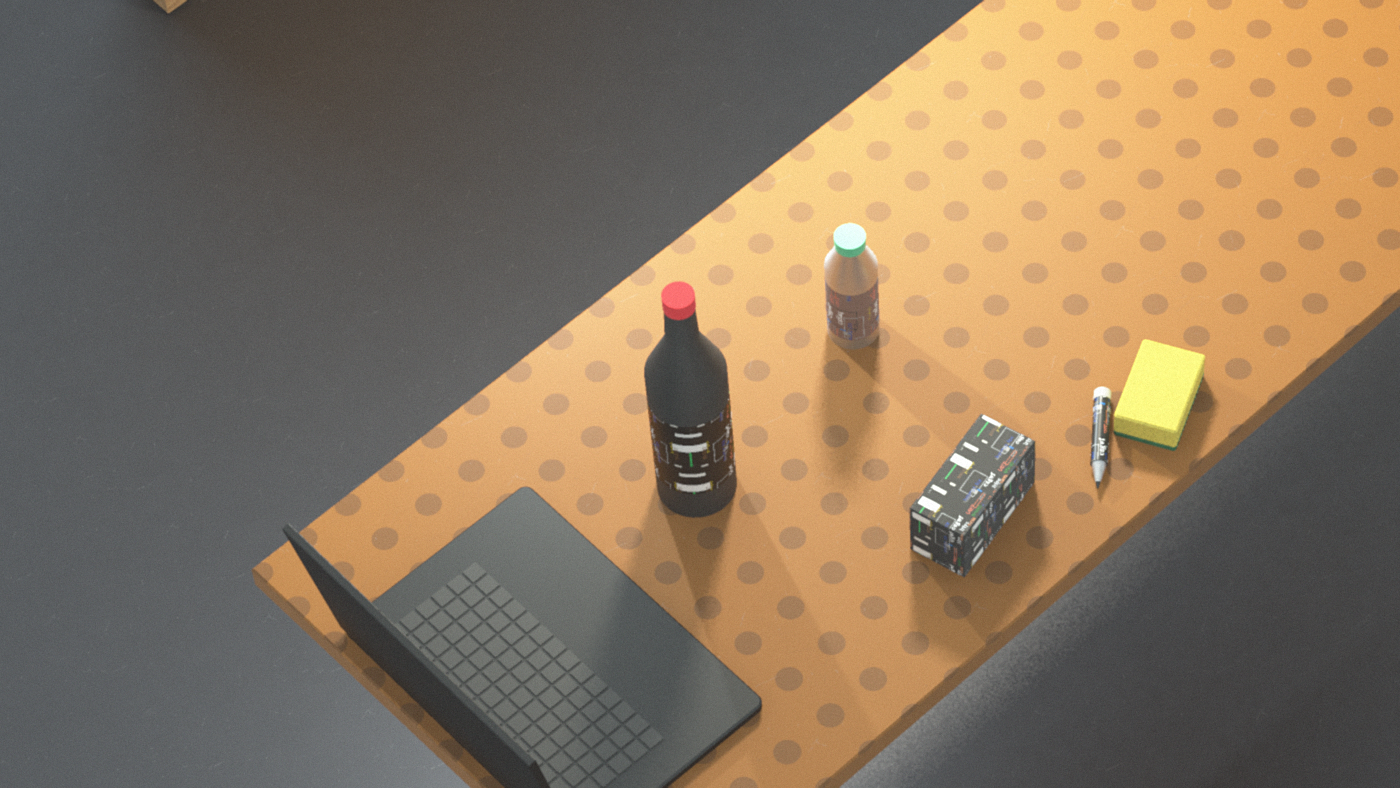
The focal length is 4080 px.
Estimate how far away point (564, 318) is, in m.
4.85
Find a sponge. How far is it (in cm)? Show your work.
Position in the image: (1159, 395)
Opposite edges: (1141, 442), (1176, 348)
Span in the image = √((1176 − 1141)² + (442 − 348)²) = 100 px
Physical span ≈ 9.9 cm
Distance = focal length × physical span / span in the image = 4080 × 9.9 / 100 = 403.9 cm
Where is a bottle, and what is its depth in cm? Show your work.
Position in the image: (851, 289)
Opposite edges: (825, 287), (878, 285)
Span in the image = √((878 − 825)² + (287 − 285)²) = 53 px
Physical span ≈ 5.1 cm
Distance = focal length × physical span / span in the image = 4080 × 5.1 / 53 = 392.6 cm
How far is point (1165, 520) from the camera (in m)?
4.64
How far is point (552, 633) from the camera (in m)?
3.75
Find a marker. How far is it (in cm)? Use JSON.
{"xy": [1100, 432], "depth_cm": 383.6}
